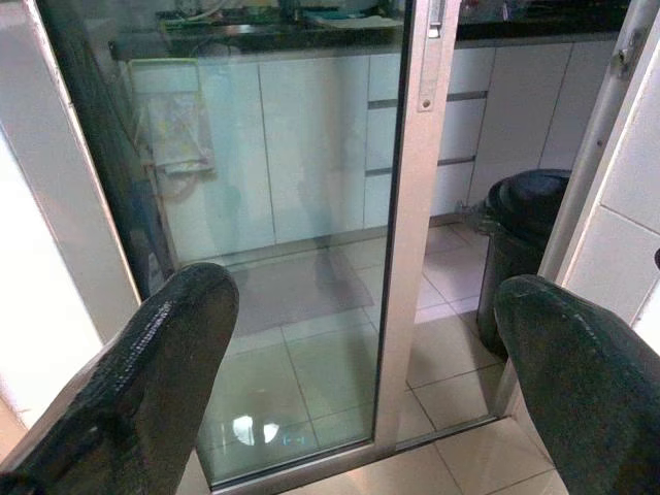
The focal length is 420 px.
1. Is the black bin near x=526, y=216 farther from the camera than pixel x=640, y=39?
Yes.
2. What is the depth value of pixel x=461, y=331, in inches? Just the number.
49.1
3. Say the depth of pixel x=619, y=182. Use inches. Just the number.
25.0
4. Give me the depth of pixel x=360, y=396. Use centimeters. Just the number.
86.3
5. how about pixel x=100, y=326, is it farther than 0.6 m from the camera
No.
